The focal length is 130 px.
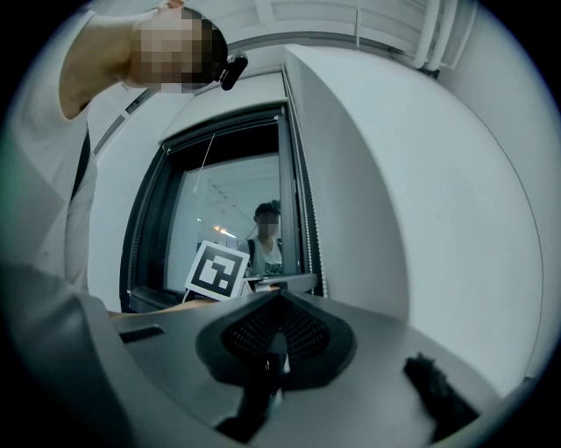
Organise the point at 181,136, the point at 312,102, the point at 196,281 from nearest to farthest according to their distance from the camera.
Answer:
the point at 196,281, the point at 312,102, the point at 181,136

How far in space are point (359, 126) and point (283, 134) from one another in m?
0.464

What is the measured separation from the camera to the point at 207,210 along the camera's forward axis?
24.22 inches

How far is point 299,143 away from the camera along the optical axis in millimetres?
369

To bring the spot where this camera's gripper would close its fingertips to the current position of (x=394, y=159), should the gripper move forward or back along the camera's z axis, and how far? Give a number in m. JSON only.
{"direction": "back", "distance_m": 0.050}

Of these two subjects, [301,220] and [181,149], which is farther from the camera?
[181,149]

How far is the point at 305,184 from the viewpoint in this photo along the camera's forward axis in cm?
31.8

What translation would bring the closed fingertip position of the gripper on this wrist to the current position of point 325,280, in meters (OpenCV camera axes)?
(0.090, 0.055, 0.125)

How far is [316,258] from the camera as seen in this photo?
26.2cm

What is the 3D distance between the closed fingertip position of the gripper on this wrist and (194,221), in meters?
0.680

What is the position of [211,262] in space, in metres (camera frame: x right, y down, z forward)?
(-0.088, 0.050, 0.151)

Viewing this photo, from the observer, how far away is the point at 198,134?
0.525 meters

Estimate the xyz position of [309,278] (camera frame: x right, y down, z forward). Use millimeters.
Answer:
(46, 91, 204)

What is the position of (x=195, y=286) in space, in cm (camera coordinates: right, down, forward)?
(-10.5, 7.7, 13.4)

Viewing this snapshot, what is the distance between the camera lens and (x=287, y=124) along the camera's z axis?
0.465 m

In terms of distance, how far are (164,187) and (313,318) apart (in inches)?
33.92

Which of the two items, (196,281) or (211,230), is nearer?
(196,281)

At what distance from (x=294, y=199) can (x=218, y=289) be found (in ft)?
0.918

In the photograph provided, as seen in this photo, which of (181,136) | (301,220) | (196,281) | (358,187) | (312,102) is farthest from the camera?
(181,136)

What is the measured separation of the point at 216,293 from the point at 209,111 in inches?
32.56

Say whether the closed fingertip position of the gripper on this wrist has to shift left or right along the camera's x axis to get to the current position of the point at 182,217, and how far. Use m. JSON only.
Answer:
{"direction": "left", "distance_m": 0.541}

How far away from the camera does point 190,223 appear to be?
2.019ft

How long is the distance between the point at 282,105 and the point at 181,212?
0.758 meters

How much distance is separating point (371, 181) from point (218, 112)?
75.8cm

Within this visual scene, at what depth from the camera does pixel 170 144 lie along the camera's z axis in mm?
541

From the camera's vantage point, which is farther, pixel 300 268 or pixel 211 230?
pixel 211 230

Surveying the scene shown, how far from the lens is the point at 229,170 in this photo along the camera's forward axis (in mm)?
654
